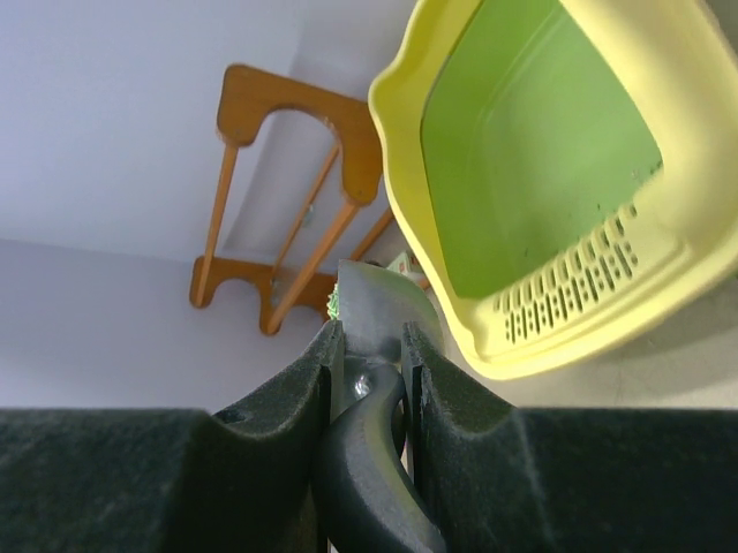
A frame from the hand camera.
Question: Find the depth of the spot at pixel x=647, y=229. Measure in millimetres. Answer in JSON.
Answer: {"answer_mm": 252}

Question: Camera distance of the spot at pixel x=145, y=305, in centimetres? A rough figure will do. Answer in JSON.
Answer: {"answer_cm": 86}

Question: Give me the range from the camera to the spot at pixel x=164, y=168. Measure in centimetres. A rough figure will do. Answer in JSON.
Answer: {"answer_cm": 69}

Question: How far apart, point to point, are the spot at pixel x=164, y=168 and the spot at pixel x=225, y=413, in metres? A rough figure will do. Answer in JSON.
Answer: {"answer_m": 0.72}

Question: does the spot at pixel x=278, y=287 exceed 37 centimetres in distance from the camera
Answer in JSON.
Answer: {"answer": true}

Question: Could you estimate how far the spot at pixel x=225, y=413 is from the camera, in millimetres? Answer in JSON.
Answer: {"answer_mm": 77}

